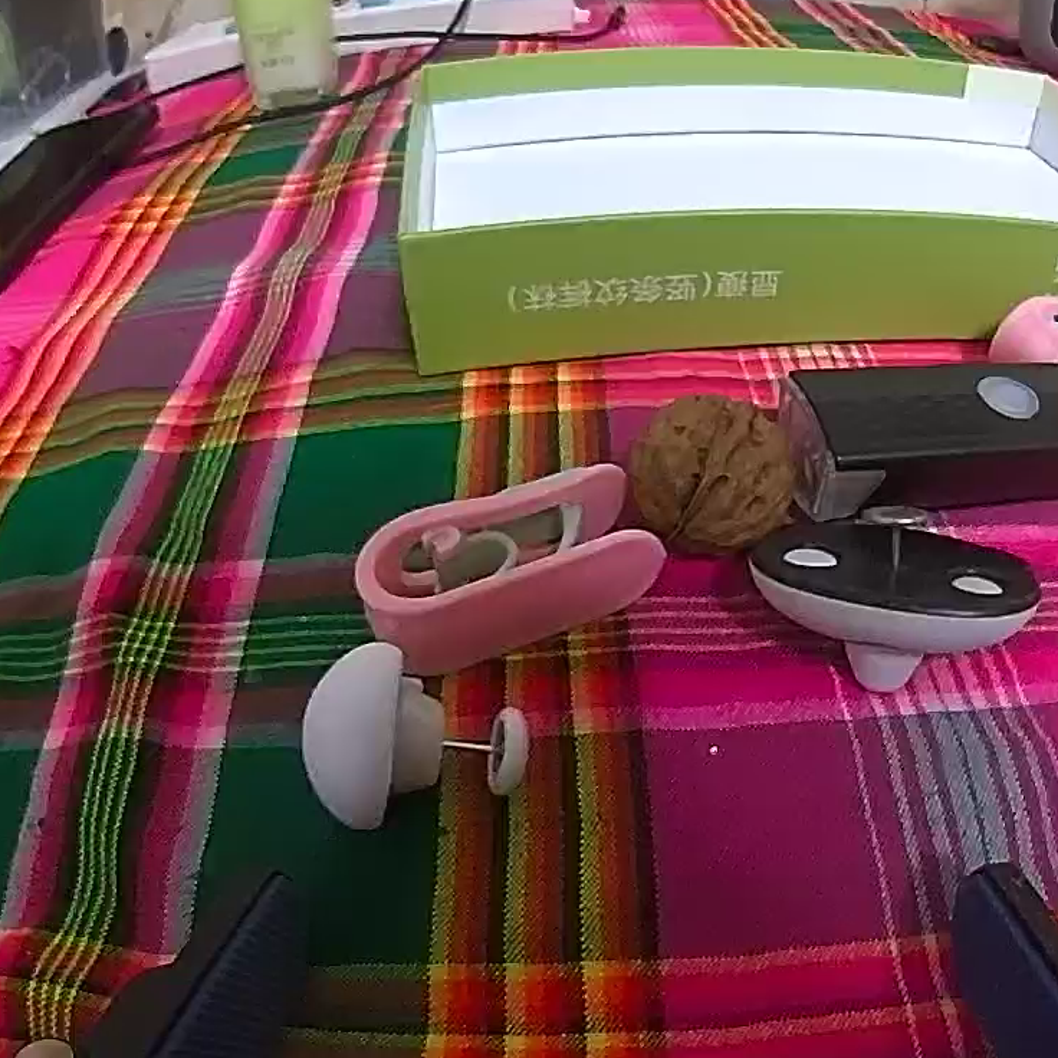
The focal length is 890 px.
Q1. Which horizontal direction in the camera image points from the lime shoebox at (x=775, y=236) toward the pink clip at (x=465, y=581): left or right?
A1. left

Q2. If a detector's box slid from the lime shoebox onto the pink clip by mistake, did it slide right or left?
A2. left

